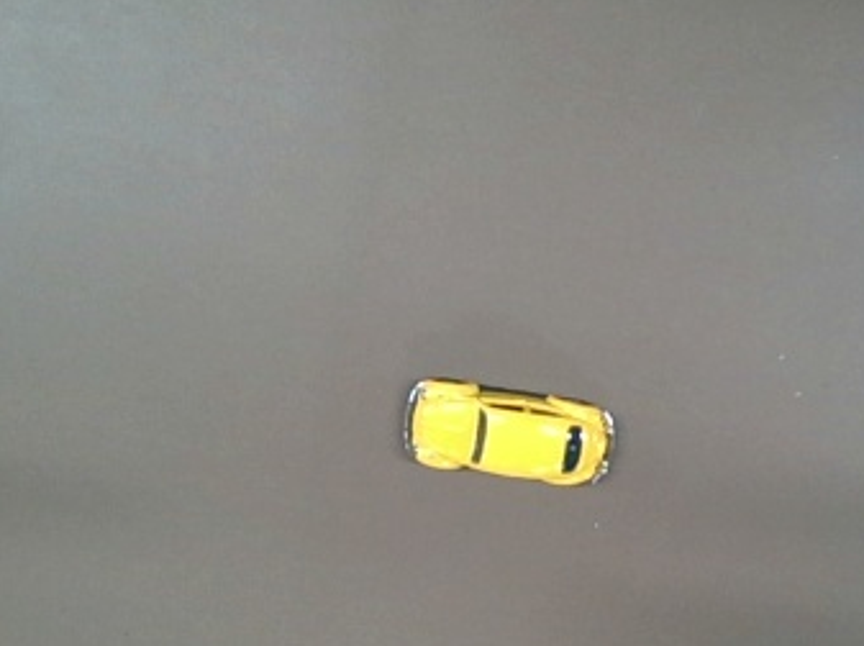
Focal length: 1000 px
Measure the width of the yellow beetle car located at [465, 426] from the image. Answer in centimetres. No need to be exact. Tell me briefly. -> Around 5 cm, I'd say.
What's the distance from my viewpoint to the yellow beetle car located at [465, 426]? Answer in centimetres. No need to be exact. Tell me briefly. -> Somewhere near 52 cm.
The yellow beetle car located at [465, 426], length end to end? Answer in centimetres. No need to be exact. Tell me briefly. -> I'd say 11 cm.
